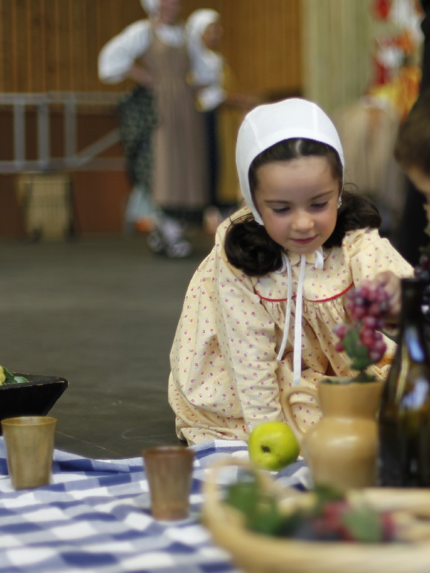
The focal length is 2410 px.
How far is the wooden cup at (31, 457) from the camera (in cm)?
357.8
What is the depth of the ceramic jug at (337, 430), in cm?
338.0
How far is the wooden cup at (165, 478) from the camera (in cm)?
337.7
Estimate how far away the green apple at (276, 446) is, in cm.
365.0
